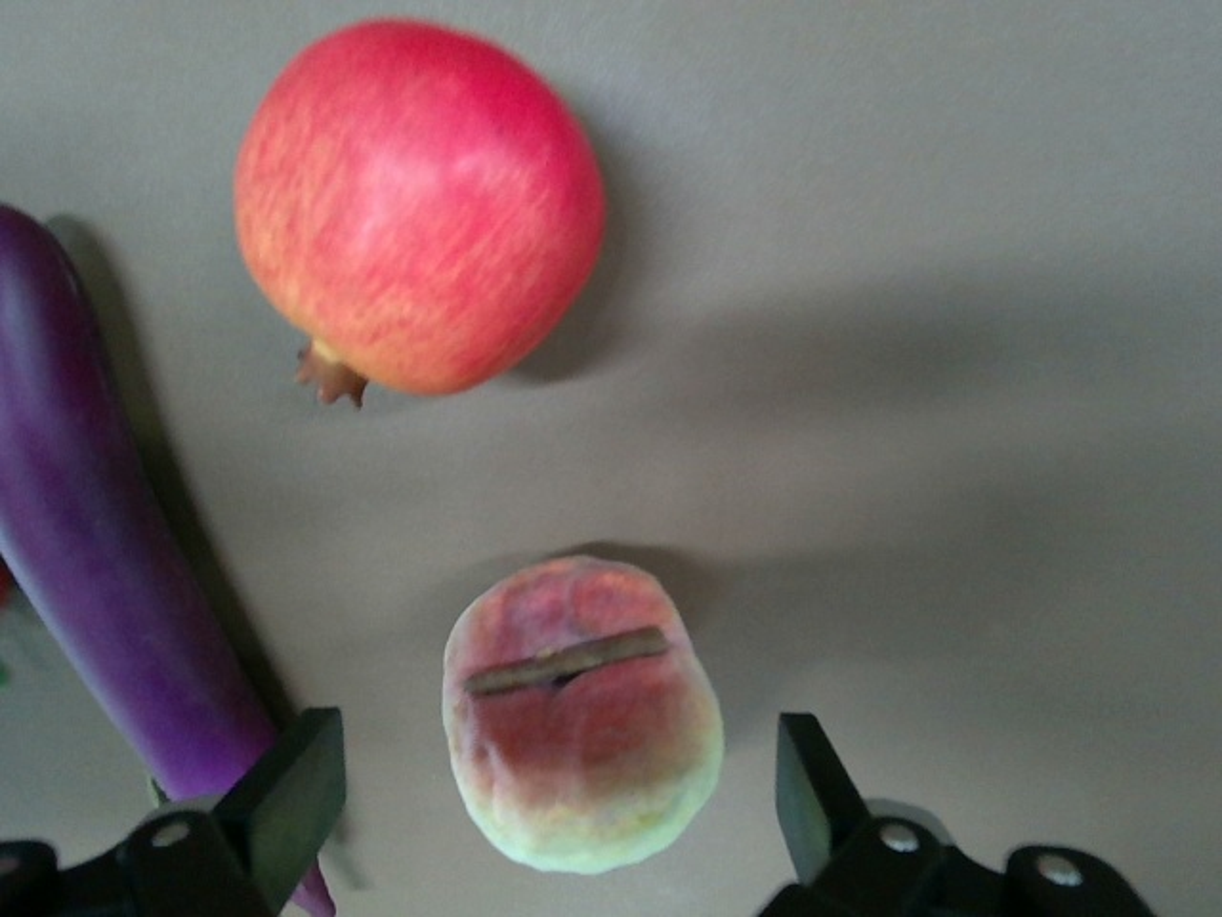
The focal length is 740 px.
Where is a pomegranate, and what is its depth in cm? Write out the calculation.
Location: (422, 209)
Edge pixels: (312, 333), (526, 65)
Apparent size = sqrt((526 - 312)^2 + (333 - 65)^2) = 343 px
Actual size: about 6.8 cm
Distance from the camera = focal length * actual size / apparent size = 740 * 6.8 / 343 = 14.7 cm
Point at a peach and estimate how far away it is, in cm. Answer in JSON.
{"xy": [583, 717], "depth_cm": 17.0}
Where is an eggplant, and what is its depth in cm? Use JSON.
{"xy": [105, 554], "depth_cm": 20.7}
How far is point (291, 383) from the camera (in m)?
0.221
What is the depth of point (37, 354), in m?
0.193
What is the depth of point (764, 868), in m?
0.252
